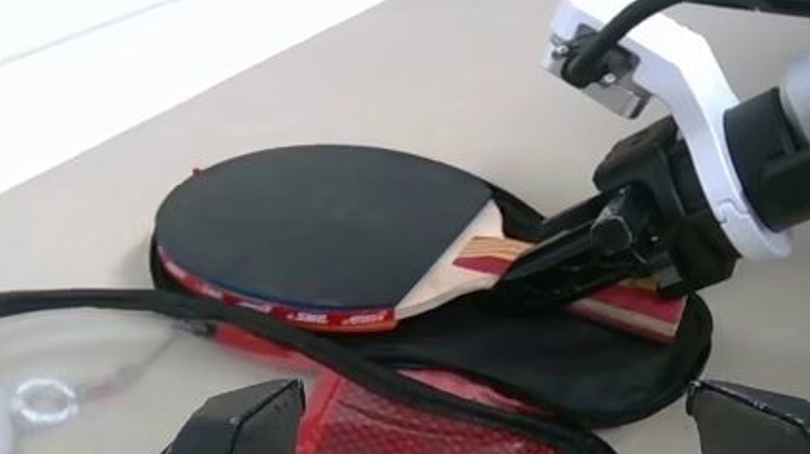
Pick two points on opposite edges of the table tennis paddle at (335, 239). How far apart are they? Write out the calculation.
True span ≈ 15.4 cm
Edges: (155, 239), (509, 239)
Span in the image = 509 − 155 = 354 px
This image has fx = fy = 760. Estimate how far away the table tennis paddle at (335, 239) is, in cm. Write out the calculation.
Depth = focal length × true span / span in the image = 760 × 15.4 / 354 = 33.1 cm
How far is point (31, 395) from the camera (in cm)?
28.2
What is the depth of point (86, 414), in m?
0.278
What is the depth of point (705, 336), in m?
0.316
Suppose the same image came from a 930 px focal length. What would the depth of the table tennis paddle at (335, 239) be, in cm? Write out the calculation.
Depth = focal length × true span / span in the image = 930 × 15.4 / 354 = 40.5 cm
